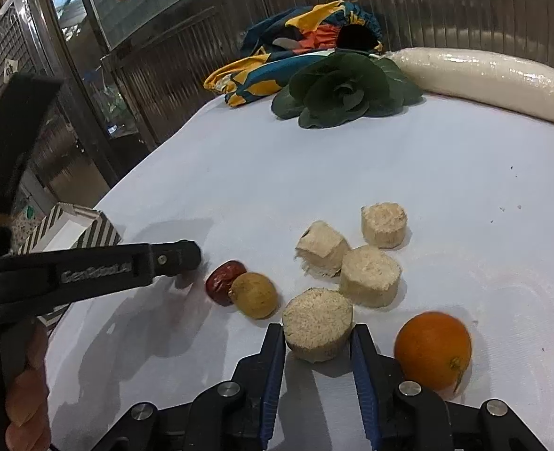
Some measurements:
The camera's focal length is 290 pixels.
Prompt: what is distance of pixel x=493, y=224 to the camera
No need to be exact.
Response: 15 cm

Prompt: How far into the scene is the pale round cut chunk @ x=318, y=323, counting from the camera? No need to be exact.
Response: 11 cm

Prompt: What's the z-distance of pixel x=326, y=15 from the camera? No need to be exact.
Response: 42 cm

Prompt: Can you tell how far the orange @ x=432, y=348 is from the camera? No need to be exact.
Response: 9 cm

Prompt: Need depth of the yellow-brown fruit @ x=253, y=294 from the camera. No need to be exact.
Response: 14 cm

